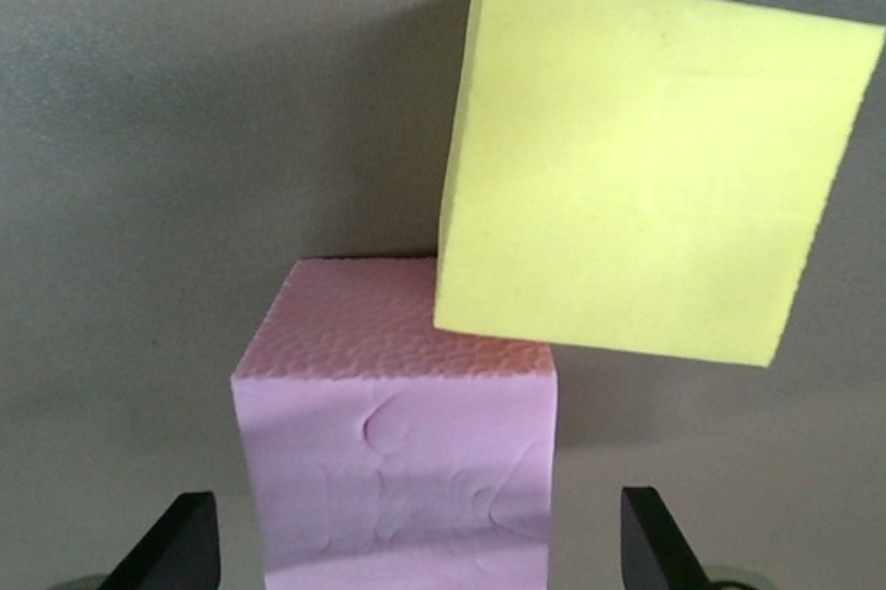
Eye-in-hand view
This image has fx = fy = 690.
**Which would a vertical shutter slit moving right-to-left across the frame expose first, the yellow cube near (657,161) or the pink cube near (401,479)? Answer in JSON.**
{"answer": "the yellow cube"}

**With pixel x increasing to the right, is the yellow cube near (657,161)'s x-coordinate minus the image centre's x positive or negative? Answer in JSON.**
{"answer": "positive"}

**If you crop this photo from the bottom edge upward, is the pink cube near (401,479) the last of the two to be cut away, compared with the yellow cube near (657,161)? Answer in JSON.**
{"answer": "no"}

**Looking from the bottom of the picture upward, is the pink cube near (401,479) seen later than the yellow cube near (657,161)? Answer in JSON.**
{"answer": "no"}

